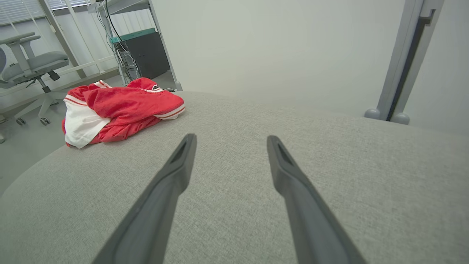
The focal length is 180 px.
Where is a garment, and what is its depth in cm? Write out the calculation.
Position in the image: (111, 112)
Edge pixels: (64, 119), (179, 97)
Size in the image = sqrt((179 - 64)^2 + (119 - 97)^2) = 117 px
Actual size ≈ 23.9 cm
Distance from the camera = focal length * actual size / size in the image = 180 * 23.9 / 117 = 36.8 cm
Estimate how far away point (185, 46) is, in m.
0.897
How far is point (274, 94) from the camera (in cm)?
72.9
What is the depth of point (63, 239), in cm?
20.1
